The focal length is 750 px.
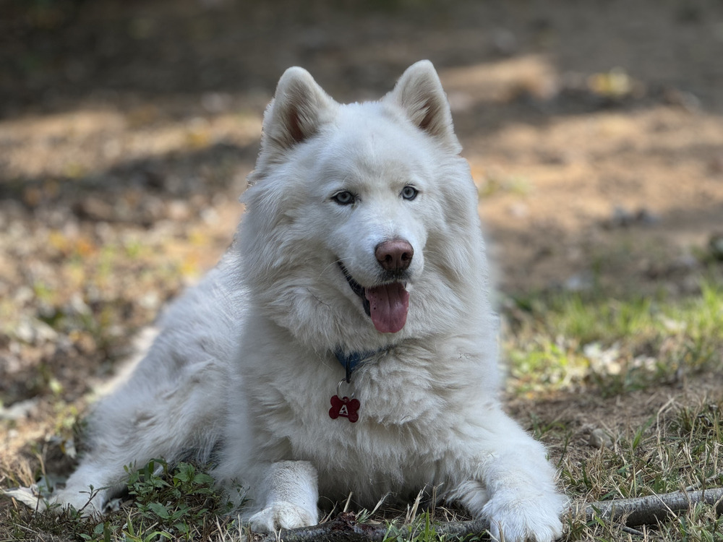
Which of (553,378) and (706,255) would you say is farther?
(706,255)

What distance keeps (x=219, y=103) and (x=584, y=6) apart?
6.08 m

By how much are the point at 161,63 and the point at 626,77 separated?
6.44 m

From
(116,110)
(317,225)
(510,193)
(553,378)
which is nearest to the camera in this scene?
(317,225)

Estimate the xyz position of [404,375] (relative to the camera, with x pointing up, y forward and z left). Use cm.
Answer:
(-41, 297, -17)

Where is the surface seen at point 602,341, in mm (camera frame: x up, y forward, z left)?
(-434, 4621, -1483)

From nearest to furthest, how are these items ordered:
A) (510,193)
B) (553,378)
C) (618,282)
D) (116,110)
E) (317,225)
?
1. (317,225)
2. (553,378)
3. (618,282)
4. (510,193)
5. (116,110)

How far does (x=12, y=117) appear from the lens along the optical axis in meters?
9.64

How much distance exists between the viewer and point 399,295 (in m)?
2.93

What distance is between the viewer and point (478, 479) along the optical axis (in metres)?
2.94

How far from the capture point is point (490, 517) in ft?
8.84

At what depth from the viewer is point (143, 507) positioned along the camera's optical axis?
9.89 feet

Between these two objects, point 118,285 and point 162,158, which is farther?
point 162,158

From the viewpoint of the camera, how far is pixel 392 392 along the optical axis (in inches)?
116

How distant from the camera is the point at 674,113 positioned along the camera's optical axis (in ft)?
28.7

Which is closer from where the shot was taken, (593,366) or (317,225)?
(317,225)

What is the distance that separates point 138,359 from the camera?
446cm

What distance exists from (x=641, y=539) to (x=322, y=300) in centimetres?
145

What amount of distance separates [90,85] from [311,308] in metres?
8.66

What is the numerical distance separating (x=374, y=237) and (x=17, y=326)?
363 centimetres

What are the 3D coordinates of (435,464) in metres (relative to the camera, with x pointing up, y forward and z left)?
(-0.77, 2.99, -0.29)

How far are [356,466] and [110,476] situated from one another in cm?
131

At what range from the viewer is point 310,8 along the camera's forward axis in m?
12.1
